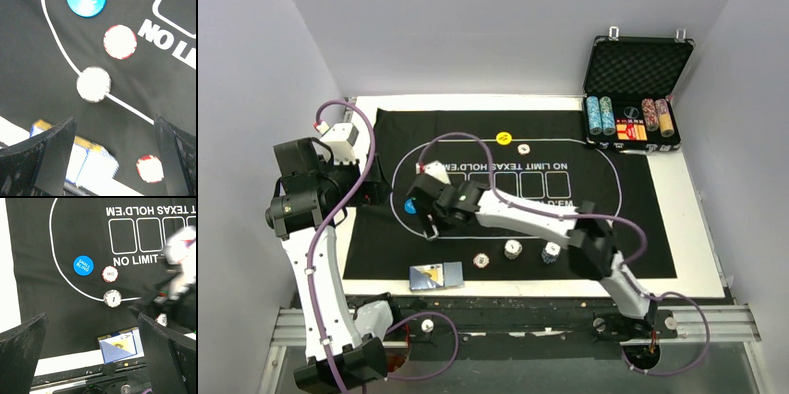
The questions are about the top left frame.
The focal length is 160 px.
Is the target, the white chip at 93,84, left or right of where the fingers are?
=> Left.
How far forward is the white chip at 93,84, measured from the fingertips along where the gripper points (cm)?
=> Roughly 6.5 centimeters.
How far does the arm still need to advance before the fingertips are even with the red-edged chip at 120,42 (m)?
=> Roughly 0.105 meters.
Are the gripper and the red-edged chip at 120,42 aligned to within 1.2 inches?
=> Yes.
